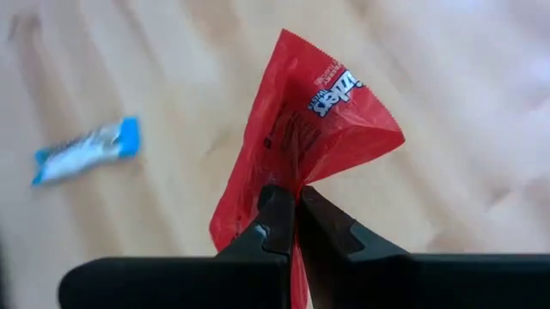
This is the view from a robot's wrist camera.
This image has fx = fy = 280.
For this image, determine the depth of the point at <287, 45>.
Looks like 10.1 cm.
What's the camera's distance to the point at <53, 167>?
Its depth is about 23.2 cm.
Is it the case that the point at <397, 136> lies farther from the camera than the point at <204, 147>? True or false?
False.
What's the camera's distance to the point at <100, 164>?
That's 24.1 cm.
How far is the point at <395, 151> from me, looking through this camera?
21.8 cm or so.
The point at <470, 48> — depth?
Close to 23.3 cm.
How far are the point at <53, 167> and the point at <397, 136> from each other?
Around 26.5 cm, point to point.
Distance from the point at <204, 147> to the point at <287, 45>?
~15.2 cm
